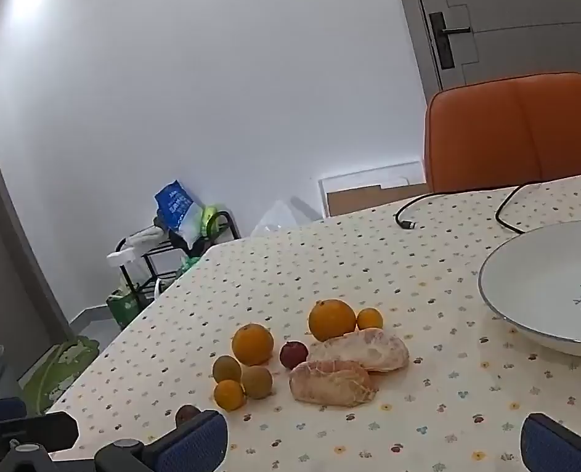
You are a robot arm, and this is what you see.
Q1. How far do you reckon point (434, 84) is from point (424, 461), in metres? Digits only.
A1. 1.74

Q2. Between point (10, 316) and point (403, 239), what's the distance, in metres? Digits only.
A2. 2.74

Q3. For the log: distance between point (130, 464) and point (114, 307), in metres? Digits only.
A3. 2.57

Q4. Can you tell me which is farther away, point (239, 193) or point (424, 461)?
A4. point (239, 193)

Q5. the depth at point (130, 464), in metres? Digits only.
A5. 0.08

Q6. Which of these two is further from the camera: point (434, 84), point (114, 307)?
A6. point (114, 307)

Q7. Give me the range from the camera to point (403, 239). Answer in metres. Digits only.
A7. 0.58

